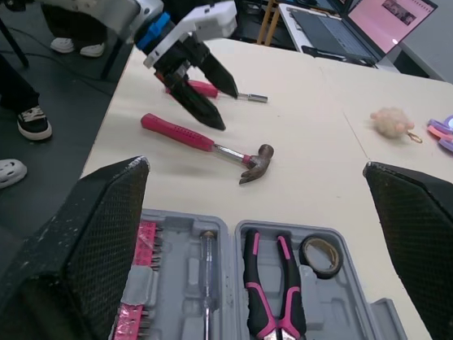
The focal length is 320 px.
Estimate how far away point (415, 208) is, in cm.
7.6
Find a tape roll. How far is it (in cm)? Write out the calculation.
Pixel: (314, 242)
Edge pixels: (301, 242), (337, 271)
Span in the image = sqrt((337 - 301)**2 + (271 - 242)**2) = 46 px
Actual span ~ 4.4 cm
Depth = focal length * actual span / span in the image = 320 * 4.4 / 46 = 30.6 cm
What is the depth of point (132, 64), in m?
0.56
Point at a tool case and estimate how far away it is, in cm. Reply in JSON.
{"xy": [337, 311], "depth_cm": 28.8}
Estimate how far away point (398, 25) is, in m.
1.07
